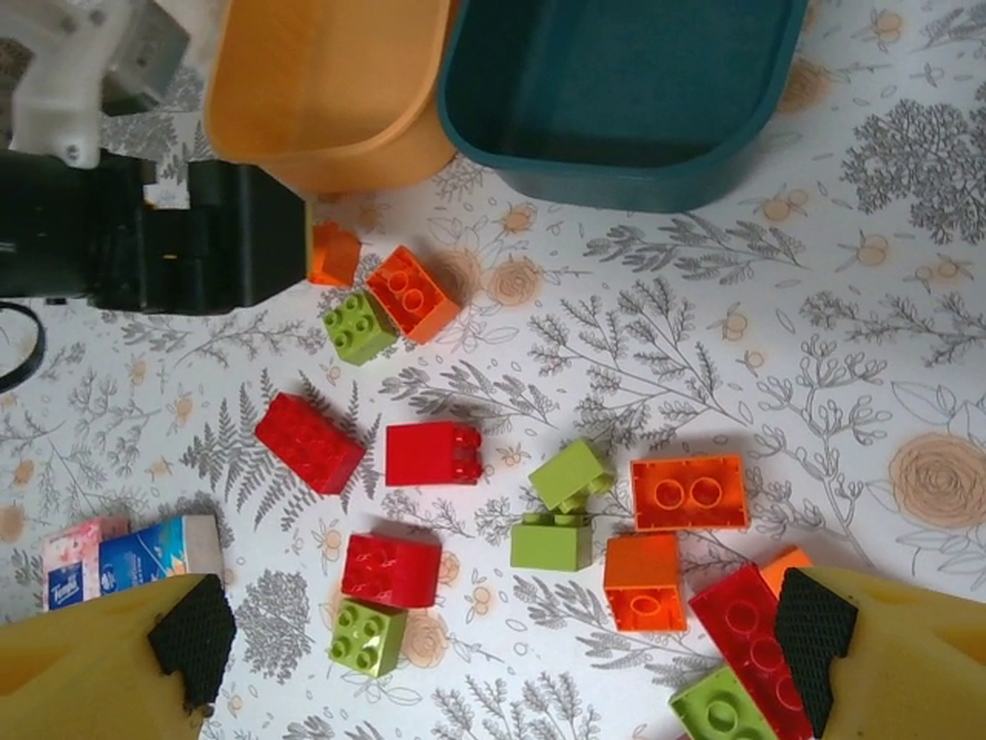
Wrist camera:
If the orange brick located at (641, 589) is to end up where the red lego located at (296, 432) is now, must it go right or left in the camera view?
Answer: left
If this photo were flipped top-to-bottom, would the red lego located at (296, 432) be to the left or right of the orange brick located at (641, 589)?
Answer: left
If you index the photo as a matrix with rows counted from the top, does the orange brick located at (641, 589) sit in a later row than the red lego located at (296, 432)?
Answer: yes
